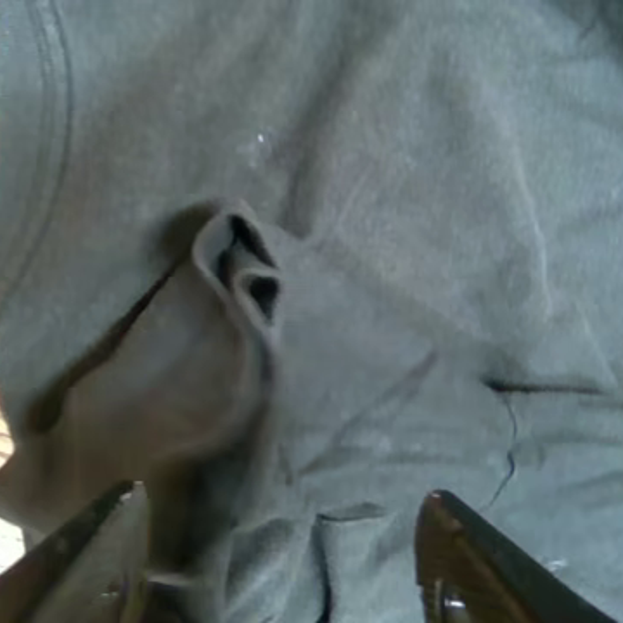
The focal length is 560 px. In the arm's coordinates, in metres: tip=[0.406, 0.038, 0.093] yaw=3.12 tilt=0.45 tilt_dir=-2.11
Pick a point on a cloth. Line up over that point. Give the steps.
Cloth: at (533, 172)
Going straight down, the gripper lands at: (217, 391)
Offset right in the picture ≈ 0.118 m
Offset up in the picture ≈ 0.080 m
Picture right, in the arm's axes = (cos(yaw), sin(yaw)) = (cos(3.12), sin(3.12)) = (-1.000, 0.022)
Picture up, in the arm's axes = (-sin(yaw), cos(yaw)) = (-0.022, -1.000)
Move = offset right × picture right + offset up × picture up = 0.118 × (-1.000, 0.022) + 0.080 × (-0.022, -1.000) = (-0.120, -0.077) m
New position = tip + move = (0.406, 0.038) + (-0.120, -0.077) = (0.286, -0.039) m
Length of the move = √((-0.120)² + (-0.077)²) = 0.143 m
Already lined up (within 0.02 m)? 0.143 ≥ 0.02, so no
